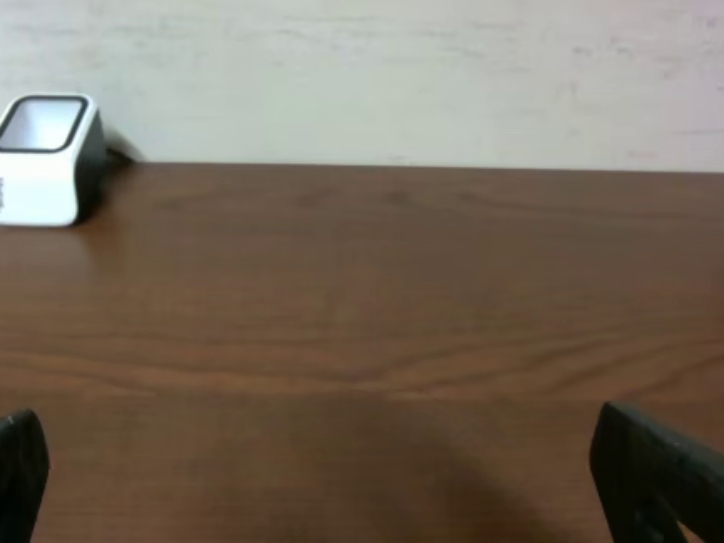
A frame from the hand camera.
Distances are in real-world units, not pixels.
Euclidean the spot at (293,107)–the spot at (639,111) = 363 millimetres.
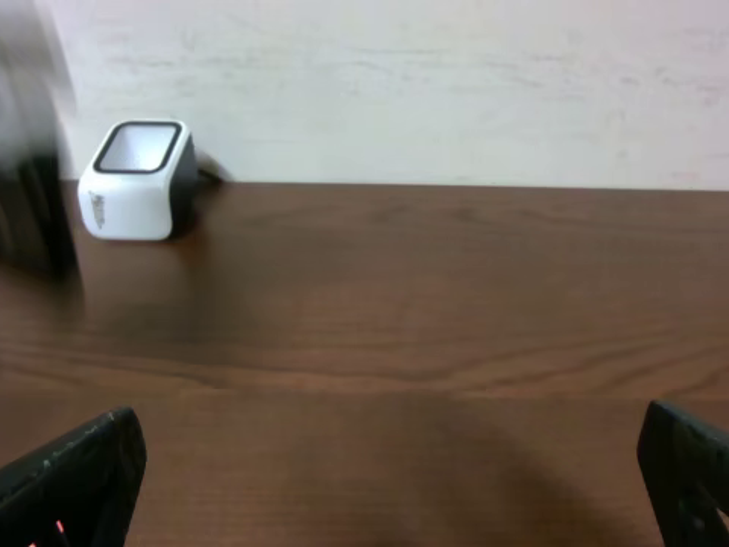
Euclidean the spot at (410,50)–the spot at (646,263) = 321 millimetres.
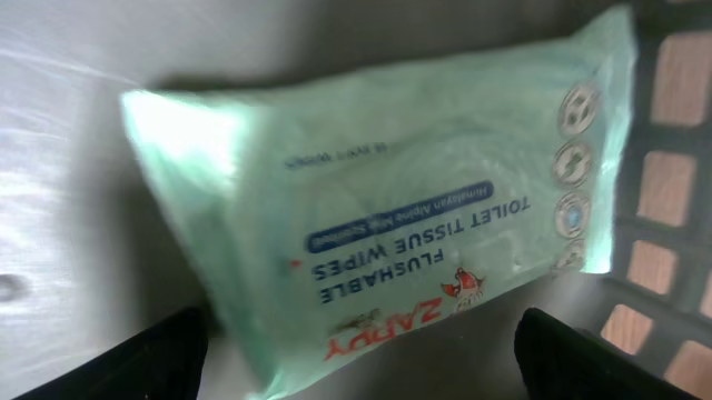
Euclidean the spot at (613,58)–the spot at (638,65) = 11 millimetres.
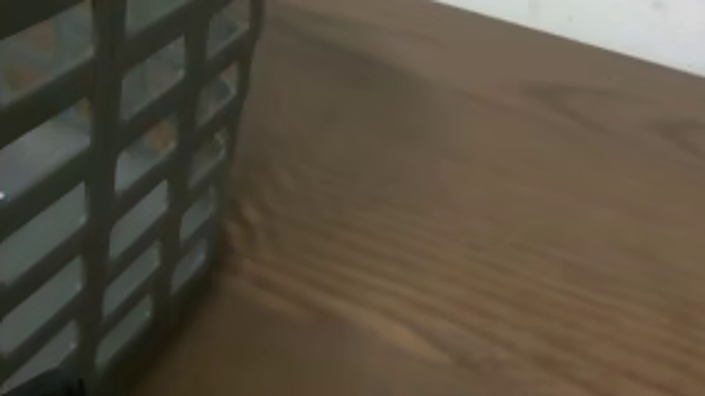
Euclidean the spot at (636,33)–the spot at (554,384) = 345 millimetres.
